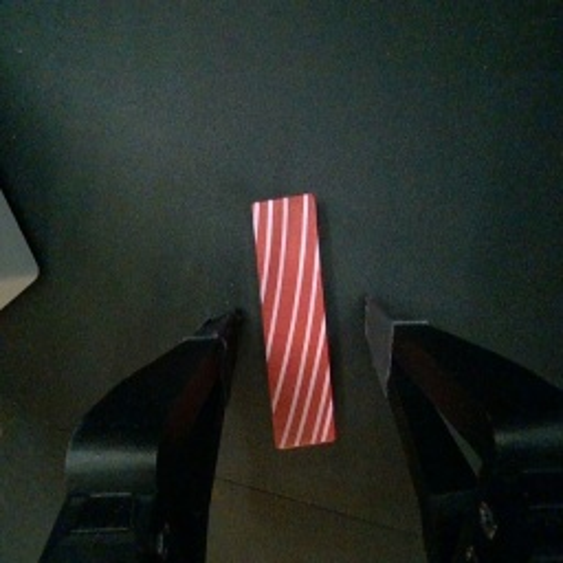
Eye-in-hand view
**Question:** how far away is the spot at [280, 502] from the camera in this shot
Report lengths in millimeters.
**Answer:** 164 mm

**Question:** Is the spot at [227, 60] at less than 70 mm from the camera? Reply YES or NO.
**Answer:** NO

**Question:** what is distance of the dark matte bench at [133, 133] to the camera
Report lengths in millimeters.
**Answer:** 161 mm

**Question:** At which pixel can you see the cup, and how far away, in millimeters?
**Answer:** I can't see the cup here.

